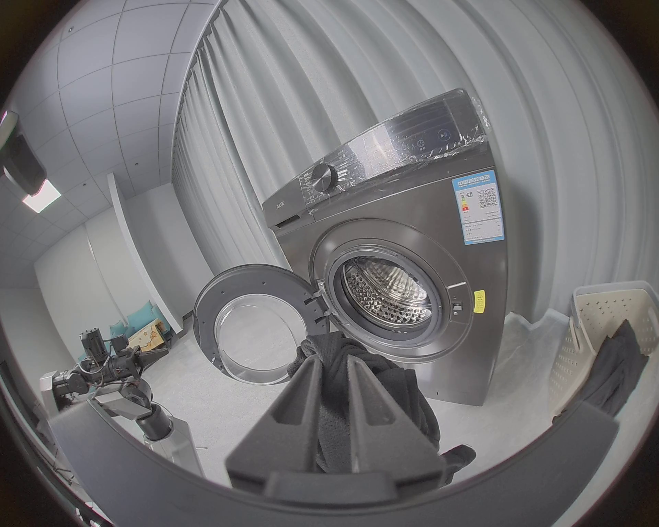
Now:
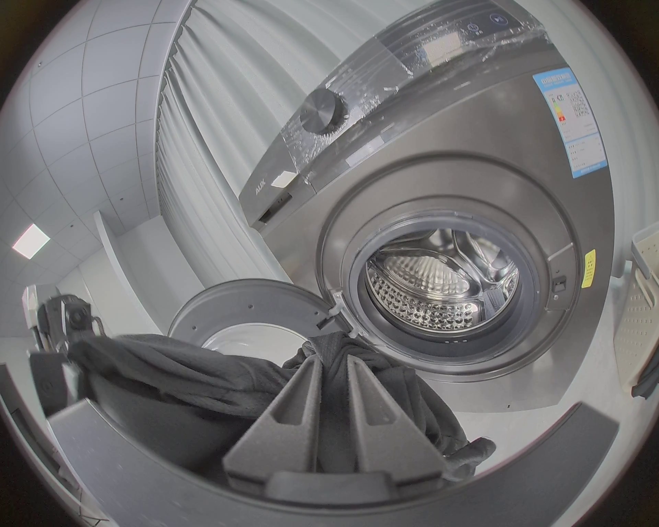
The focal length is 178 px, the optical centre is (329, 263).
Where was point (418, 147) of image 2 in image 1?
[371, 213]
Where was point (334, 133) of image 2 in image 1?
[329, 193]
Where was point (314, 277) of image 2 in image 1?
[307, 270]
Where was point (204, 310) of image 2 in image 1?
[231, 281]
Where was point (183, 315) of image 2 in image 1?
[215, 283]
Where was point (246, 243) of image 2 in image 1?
[254, 226]
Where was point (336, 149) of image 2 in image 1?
[329, 201]
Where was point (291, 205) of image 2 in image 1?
[299, 222]
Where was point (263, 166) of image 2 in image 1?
[284, 192]
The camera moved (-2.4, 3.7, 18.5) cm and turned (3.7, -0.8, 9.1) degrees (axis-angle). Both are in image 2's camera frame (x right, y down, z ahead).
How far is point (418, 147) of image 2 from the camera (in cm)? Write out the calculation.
Same point in image 1: (371, 213)
Lens distortion: too large to triangulate
Depth by eye ≈ 16.1 cm
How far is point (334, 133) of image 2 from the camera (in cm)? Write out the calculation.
Same point in image 1: (329, 193)
Lens distortion: too large to triangulate
Depth by eye ≈ 19.0 cm
